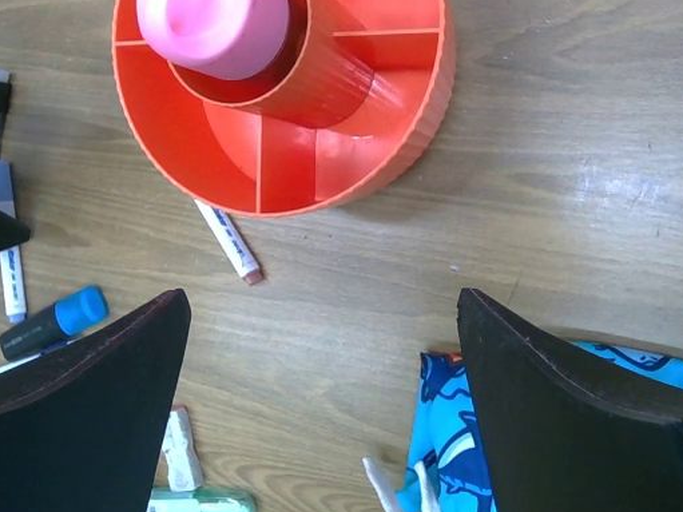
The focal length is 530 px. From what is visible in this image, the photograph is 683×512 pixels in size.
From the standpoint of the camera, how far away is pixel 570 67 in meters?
0.258

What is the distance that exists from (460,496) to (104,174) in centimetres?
30.5

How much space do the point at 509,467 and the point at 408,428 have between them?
8.36 inches

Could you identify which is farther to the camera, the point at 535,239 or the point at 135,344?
the point at 535,239

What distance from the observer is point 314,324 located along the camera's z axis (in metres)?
0.323

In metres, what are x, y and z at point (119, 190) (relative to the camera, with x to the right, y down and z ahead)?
(-0.155, -0.046, 0.364)

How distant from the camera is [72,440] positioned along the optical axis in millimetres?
86

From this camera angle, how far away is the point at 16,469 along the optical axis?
72 mm

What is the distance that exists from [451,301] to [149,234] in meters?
0.208

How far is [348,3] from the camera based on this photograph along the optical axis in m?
0.261

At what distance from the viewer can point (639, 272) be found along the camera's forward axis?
0.846 feet

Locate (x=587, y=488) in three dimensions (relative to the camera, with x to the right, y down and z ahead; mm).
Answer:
(33, 31, 71)

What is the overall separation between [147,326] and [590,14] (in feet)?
0.830

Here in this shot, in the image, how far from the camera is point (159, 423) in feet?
0.414

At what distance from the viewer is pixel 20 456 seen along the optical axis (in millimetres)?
73

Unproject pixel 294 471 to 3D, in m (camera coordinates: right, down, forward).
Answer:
(-0.030, 0.136, 0.338)

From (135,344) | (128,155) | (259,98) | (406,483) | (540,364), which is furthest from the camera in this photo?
(128,155)

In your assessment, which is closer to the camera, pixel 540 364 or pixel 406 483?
pixel 540 364

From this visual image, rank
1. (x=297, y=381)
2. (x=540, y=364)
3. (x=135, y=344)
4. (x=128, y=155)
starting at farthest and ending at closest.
(x=128, y=155) → (x=297, y=381) → (x=135, y=344) → (x=540, y=364)

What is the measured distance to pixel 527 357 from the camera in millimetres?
94

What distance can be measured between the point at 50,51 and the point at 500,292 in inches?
13.96

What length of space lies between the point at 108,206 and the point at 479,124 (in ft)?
0.844

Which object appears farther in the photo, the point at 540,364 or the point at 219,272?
the point at 219,272
